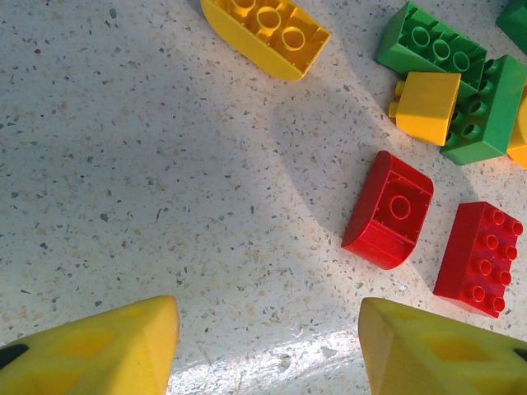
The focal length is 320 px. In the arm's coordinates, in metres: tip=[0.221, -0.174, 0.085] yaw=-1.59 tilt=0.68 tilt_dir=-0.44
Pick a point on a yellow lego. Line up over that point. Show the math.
Yellow lego: at (272, 32)
Spot straight below the gripper: (222, 283)
Offset right in the picture ≈ 0.020 m
Offset up in the picture ≈ 0.129 m
Picture right, in the arm's axes = (cos(yaw), sin(yaw)) = (cos(-1.59), sin(-1.59)) = (-0.019, -1.000)
Picture up, in the arm's axes = (-sin(yaw), cos(yaw)) = (1.000, -0.019)
Move = offset right × picture right + offset up × picture up = 0.020 × (-0.019, -1.000) + 0.129 × (1.000, -0.019) = (0.129, -0.022) m
Goal = tip + move = (0.221, -0.174) + (0.129, -0.022) = (0.350, -0.196) m
Distance to move = √(0.129² + (-0.022)²) = 0.131 m
Lined up before moving (within 0.02 m)? 0.131 ≥ 0.02, so no
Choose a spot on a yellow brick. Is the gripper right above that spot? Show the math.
Yellow brick: at (423, 110)
Spot straight below the gripper: (222, 283)
Offset right in the picture ≈ 0.111 m
Offset up in the picture ≈ 0.097 m
Picture right, in the arm's axes = (cos(yaw), sin(yaw)) = (cos(-1.59), sin(-1.59)) = (-0.019, -1.000)
Picture up, in the arm's axes = (-sin(yaw), cos(yaw)) = (1.000, -0.019)
Move = offset right × picture right + offset up × picture up = 0.111 × (-0.019, -1.000) + 0.097 × (1.000, -0.019) = (0.095, -0.113) m
Goal = tip + move = (0.221, -0.174) + (0.095, -0.113) = (0.316, -0.287) m
Distance to move = √(0.095² + (-0.113)²) = 0.148 m
Lined up (within 0.02 m)? 0.148 ≥ 0.02, so no
